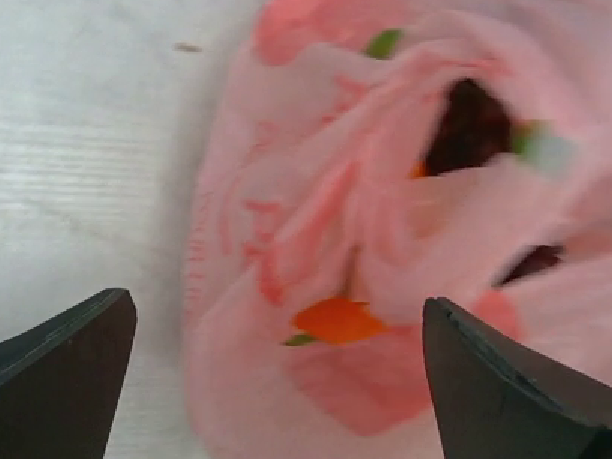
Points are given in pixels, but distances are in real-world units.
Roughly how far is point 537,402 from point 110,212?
241mm

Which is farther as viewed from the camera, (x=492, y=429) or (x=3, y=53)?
(x=3, y=53)

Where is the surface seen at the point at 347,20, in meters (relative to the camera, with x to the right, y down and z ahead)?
(0.019, -0.095, 0.269)

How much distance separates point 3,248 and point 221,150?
10.8 cm

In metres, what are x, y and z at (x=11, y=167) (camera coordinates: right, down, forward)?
(-0.134, -0.028, 0.264)

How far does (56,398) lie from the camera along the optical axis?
10.4cm

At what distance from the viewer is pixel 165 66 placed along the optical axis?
0.970 ft

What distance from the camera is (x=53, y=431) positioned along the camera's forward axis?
10.2cm

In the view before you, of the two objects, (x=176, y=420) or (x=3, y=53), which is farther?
(x=176, y=420)

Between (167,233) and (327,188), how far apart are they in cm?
11.2

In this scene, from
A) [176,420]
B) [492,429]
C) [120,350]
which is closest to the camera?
[492,429]

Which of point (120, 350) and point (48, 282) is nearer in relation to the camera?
point (120, 350)

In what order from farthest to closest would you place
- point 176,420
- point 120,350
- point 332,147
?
1. point 176,420
2. point 332,147
3. point 120,350

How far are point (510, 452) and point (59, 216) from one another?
0.239m

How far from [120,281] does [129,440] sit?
0.079 m

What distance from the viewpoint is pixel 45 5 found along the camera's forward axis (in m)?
0.271

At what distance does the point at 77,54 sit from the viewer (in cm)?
27.7

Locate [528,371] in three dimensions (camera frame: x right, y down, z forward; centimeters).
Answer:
(3.6, 2.3, 9.4)

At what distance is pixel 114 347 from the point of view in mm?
137

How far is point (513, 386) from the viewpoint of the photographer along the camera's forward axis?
0.291ft

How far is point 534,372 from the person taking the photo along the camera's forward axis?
0.094 metres

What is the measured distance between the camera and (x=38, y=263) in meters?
0.269
